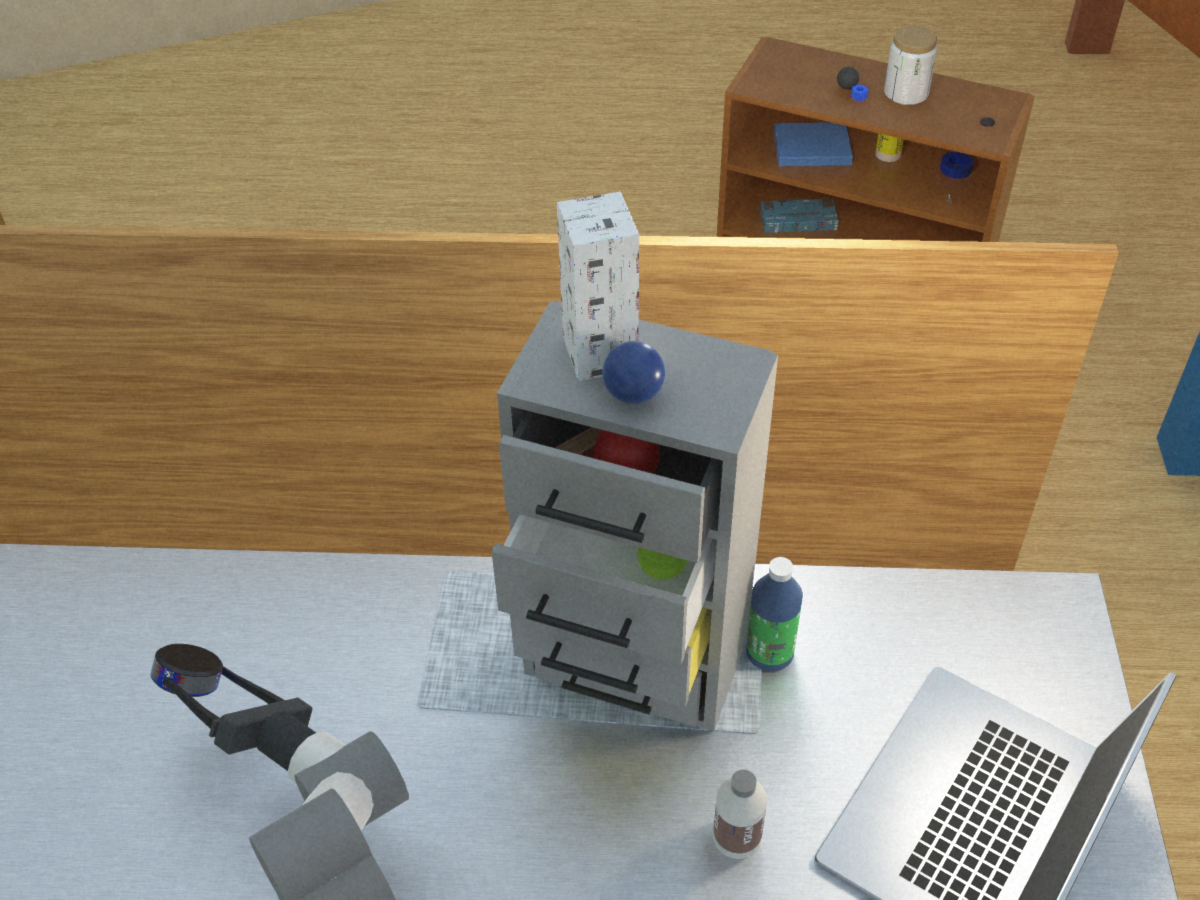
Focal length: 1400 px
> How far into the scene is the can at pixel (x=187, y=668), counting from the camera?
Approximately 175 cm.
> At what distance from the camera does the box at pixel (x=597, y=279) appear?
Approximately 143 cm.
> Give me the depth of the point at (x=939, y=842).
Approximately 173 cm.
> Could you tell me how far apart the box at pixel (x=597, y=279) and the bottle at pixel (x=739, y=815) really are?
Approximately 67 cm.
